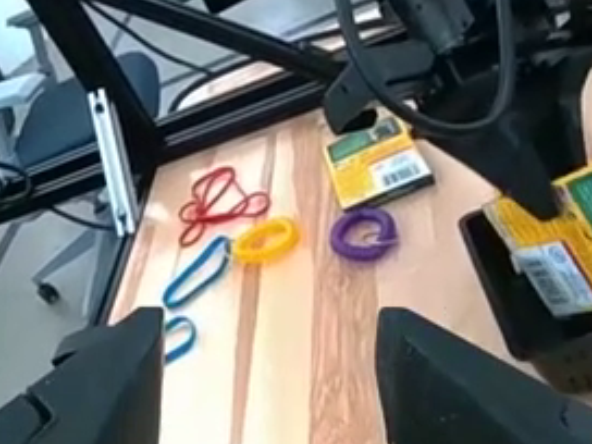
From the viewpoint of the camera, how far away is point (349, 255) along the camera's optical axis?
522 millimetres

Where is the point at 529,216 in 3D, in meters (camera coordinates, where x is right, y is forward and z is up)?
(0.114, 0.366, 0.003)

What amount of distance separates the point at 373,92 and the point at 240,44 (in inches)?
15.04

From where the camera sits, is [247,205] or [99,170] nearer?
[247,205]

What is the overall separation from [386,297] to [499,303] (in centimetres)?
11.9

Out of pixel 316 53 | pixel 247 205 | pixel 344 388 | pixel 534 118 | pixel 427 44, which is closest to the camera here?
pixel 427 44

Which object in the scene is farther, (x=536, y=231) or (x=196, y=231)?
(x=196, y=231)

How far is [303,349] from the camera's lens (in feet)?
1.561

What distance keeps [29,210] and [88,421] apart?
810 millimetres

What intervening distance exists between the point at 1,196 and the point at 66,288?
1467 millimetres

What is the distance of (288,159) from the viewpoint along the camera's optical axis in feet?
2.173

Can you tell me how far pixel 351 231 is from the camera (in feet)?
1.789

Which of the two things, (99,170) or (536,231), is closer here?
(536,231)

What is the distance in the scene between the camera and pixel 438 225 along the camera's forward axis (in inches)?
20.27

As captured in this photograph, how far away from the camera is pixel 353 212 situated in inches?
21.86

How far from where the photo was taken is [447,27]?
0.343 metres

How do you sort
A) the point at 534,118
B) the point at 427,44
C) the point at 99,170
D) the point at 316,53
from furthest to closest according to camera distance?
the point at 99,170 → the point at 316,53 → the point at 534,118 → the point at 427,44

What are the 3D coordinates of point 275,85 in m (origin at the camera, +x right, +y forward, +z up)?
(-0.023, 0.749, 0.144)

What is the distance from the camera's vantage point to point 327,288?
0.510 metres

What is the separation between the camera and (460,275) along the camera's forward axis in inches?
18.54

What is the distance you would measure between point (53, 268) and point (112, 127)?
1706 millimetres

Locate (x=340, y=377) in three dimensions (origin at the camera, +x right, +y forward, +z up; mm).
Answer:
(26, 445, -96)

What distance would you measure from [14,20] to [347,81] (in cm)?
198.9
